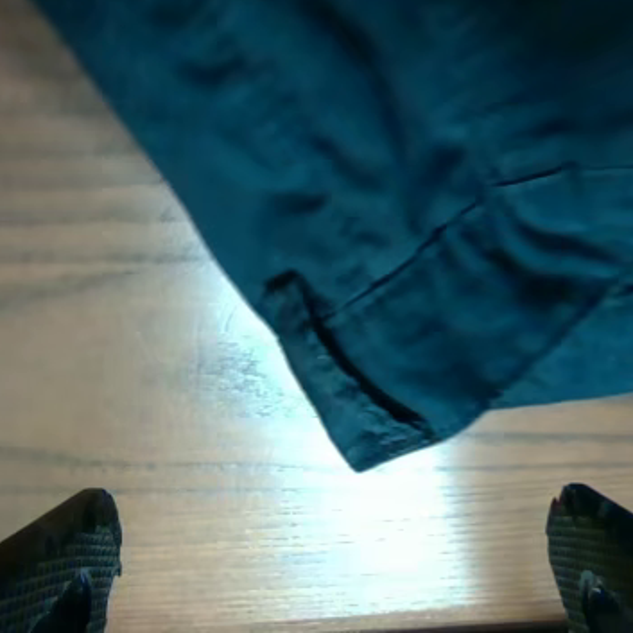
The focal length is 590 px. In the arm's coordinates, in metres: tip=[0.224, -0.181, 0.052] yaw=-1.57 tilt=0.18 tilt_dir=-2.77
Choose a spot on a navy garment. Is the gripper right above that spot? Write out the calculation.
Navy garment: pixel (540, 192)
Going straight down, the gripper lands at: (321, 352)
Gap right in the picture ≈ 0.047 m
Gap up in the picture ≈ 0.033 m
Picture right, in the arm's axes = (cos(yaw), sin(yaw)) = (cos(-1.57), sin(-1.57)) = (0.001, -1.000)
Picture up, in the arm's axes = (-sin(yaw), cos(yaw)) = (1.000, 0.001)
Move = gap right × picture right + gap up × picture up = 0.047 × (0.001, -1.000) + 0.033 × (1.000, 0.001) = (0.033, -0.047) m
New position = tip + move = (0.224, -0.181) + (0.033, -0.047) = (0.257, -0.228) m
Distance to move = √(0.033² + (-0.047)²) = 0.057 m
Lined up (within 0.02 m)? 0.057 ≥ 0.02, so no
